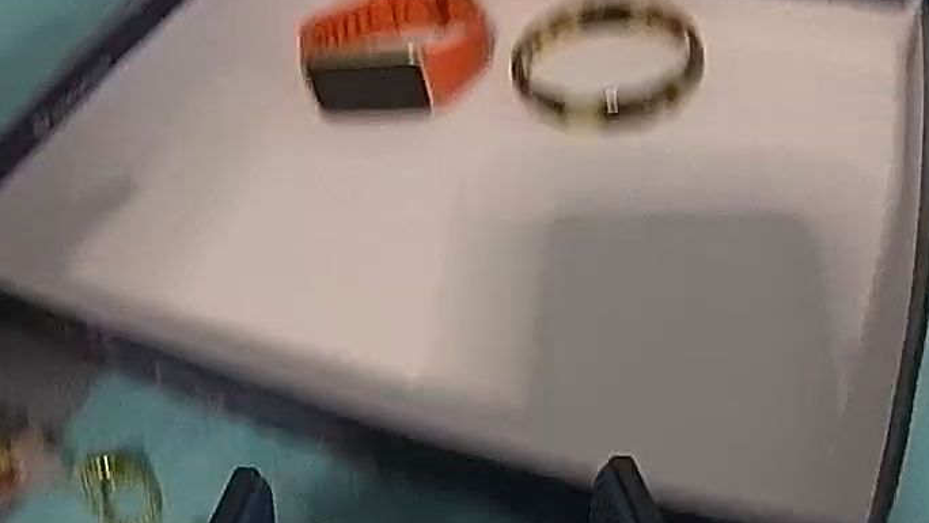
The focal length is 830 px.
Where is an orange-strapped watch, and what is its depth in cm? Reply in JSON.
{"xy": [397, 49], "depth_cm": 25.1}
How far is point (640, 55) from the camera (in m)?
0.26
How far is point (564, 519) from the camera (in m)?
0.15
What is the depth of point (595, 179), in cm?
22.5
